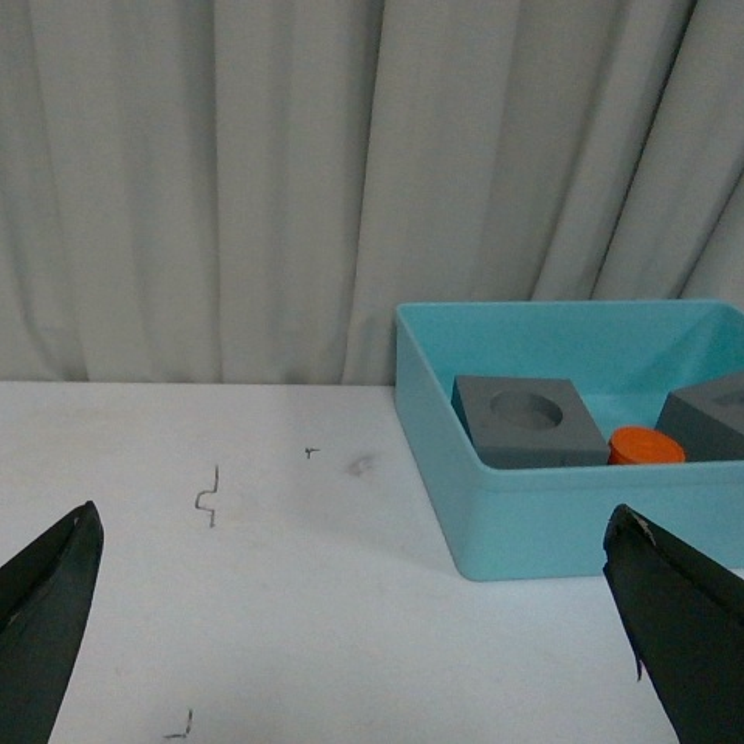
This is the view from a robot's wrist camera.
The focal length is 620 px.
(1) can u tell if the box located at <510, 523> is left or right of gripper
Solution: Right
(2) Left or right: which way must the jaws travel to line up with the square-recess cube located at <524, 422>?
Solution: Right
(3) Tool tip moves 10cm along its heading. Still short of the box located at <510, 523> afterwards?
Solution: Yes
